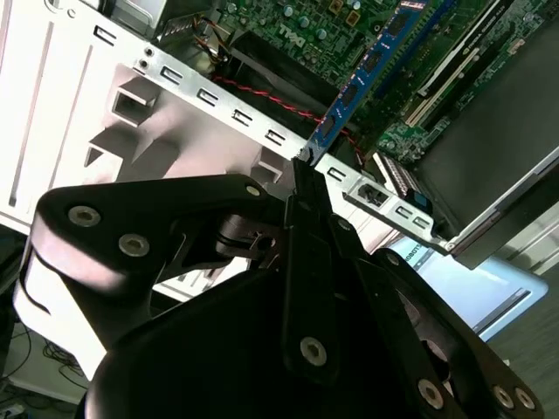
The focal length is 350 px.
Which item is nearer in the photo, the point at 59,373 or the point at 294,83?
the point at 294,83

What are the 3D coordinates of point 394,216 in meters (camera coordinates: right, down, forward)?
(0.076, 0.006, 0.228)

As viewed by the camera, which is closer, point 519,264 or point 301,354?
point 301,354

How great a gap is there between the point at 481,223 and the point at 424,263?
0.206 meters

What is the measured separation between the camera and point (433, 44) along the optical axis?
0.914ft

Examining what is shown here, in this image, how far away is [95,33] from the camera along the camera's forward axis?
178 millimetres

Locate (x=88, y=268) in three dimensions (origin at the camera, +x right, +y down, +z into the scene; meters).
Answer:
(-0.037, 0.012, 0.068)

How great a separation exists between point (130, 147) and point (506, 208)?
35.0cm

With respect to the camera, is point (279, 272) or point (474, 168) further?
point (474, 168)

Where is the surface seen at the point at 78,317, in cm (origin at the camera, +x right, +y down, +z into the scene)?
(-4.0, 2.2, 6.8)

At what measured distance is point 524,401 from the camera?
83mm

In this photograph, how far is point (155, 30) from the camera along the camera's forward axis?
0.616 ft

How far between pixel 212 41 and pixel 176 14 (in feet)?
0.202

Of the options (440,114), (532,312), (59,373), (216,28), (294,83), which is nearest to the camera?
(294,83)

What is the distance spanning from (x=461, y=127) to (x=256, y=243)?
303 mm

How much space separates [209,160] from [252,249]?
29.9cm

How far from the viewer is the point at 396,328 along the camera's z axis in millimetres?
80

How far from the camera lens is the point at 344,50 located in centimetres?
31.8

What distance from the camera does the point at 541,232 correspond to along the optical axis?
0.435 metres

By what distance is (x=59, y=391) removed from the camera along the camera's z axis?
6.343ft

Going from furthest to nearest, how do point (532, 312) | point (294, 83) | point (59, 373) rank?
point (59, 373), point (532, 312), point (294, 83)

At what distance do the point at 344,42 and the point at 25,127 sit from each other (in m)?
0.359

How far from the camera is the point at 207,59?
25.7 cm
